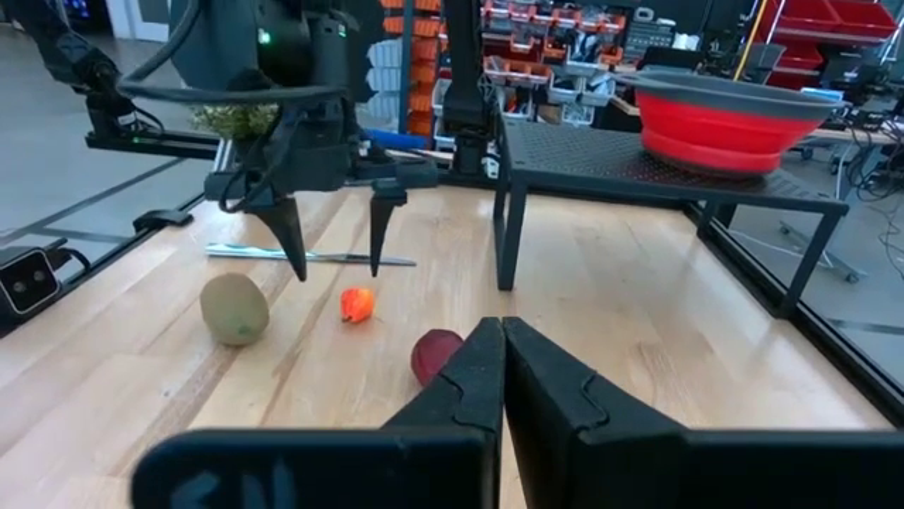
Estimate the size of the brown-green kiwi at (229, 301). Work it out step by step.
Physical size ~ 6.1 cm
Opposite edges: (215, 279), (255, 341)
Size in the image = sqrt((255 - 215)**2 + (341 - 279)**2) = 74 px
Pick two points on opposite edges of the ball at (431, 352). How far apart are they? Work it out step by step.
Physical size ~ 4.1 cm
Opposite edges: (413, 371), (452, 332)
Size in the image = sqrt((452 - 413)**2 + (371 - 332)**2) = 55 px
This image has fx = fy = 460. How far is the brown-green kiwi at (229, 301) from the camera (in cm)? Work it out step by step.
Distance from the camera = focal length * physical size / size in the image = 460 * 6.1 / 74 = 37.9 cm
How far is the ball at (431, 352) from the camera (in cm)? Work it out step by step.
Distance from the camera = focal length * physical size / size in the image = 460 * 4.1 / 55 = 34.3 cm
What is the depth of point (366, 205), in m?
0.660
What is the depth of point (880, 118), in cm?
226.4
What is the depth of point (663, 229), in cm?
68.7
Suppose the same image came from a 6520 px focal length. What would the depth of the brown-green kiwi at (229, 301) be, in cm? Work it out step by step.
Distance from the camera = focal length * physical size / size in the image = 6520 * 6.1 / 74 = 537.5 cm
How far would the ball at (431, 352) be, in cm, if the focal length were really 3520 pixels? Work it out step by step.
Distance from the camera = focal length * physical size / size in the image = 3520 * 4.1 / 55 = 262.4 cm
